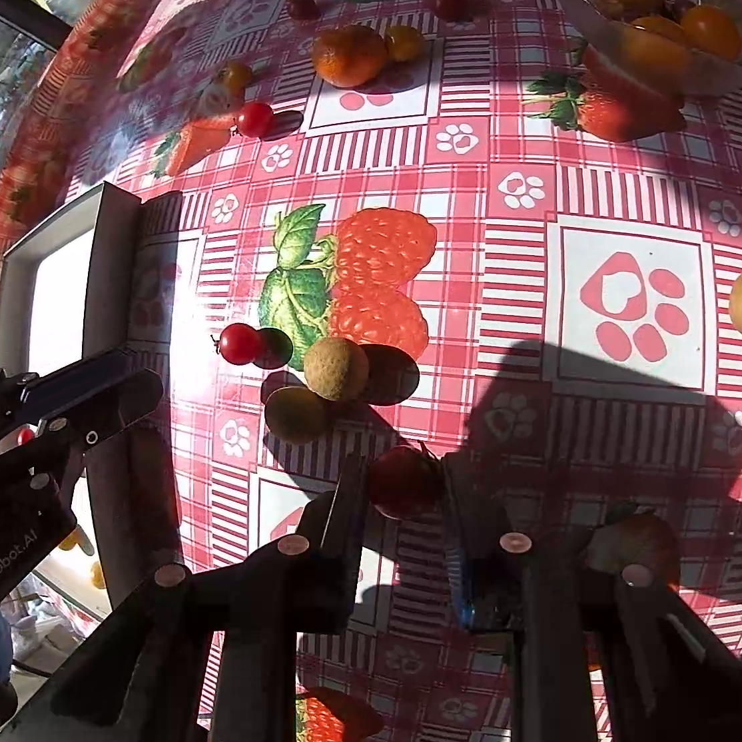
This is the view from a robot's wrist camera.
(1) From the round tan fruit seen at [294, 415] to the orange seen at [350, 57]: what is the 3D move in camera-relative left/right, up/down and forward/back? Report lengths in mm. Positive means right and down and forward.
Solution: (+18, -171, +0)
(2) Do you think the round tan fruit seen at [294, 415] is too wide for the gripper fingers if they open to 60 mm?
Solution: no
